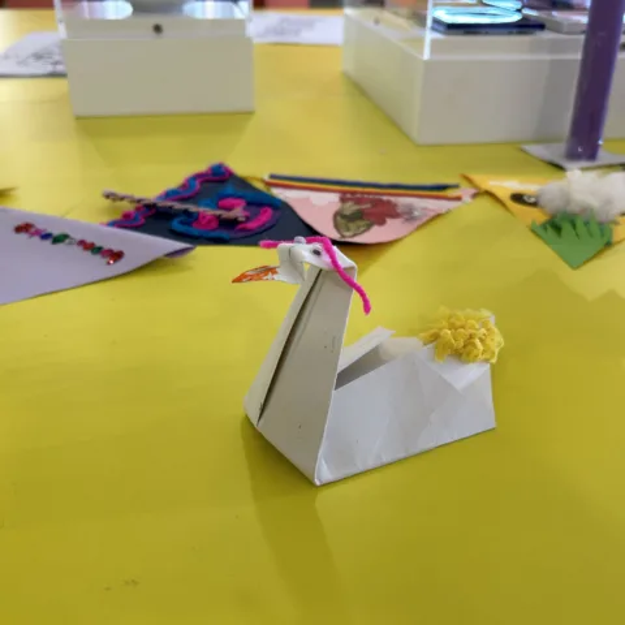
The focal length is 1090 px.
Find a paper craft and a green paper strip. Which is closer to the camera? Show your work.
Paper craft: at (356, 380), depth ≈ 58.7 cm
Green paper strip: at (574, 237), depth ≈ 79.0 cm
Compare the depths: 58.7 < 79.0
Closer: paper craft
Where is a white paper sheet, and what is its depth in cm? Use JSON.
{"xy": [297, 29], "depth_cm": 151.8}
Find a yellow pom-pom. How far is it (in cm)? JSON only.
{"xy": [464, 336], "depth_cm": 63.5}
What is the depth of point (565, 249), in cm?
77.4
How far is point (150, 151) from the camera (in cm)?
96.2
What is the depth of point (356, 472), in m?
0.57
